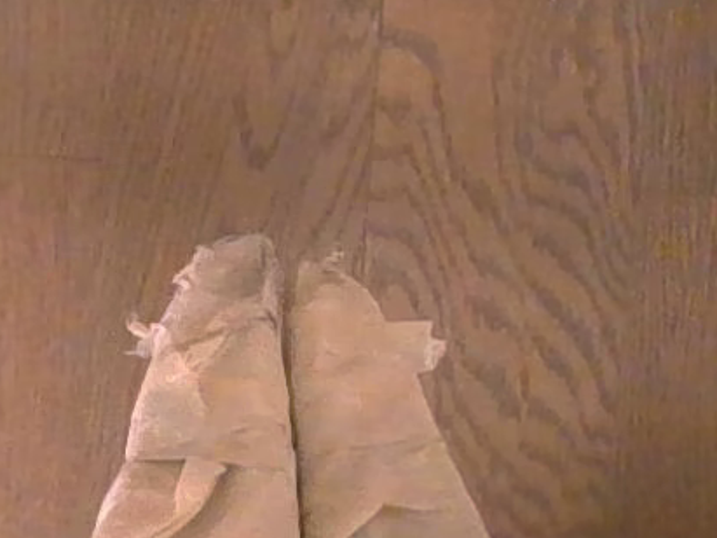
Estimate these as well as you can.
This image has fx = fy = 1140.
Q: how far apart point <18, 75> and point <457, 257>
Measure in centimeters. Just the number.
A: 23.6
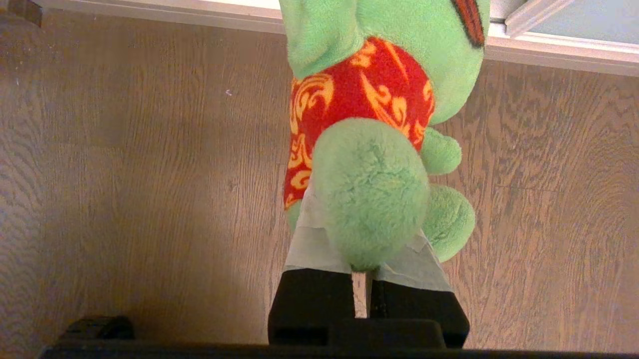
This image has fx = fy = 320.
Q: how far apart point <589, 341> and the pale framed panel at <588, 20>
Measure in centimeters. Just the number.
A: 58.3
